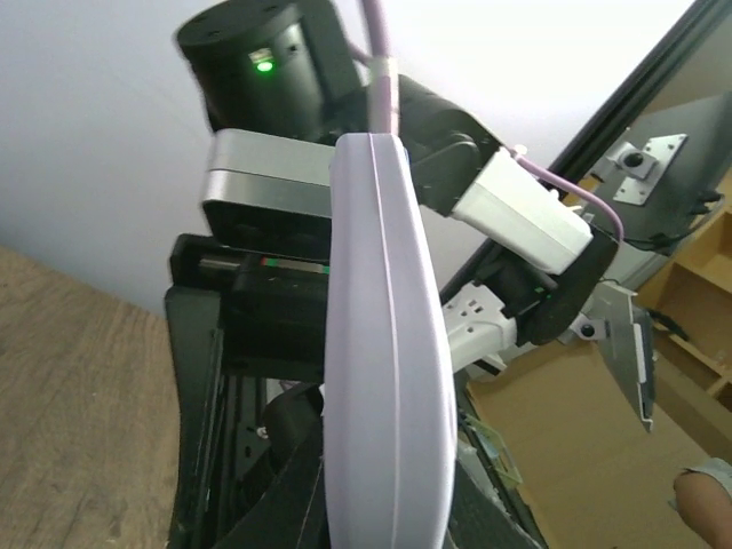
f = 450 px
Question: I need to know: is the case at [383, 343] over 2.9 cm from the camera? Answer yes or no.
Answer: yes

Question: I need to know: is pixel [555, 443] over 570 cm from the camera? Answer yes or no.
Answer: no

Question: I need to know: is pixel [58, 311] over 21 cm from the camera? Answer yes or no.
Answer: yes

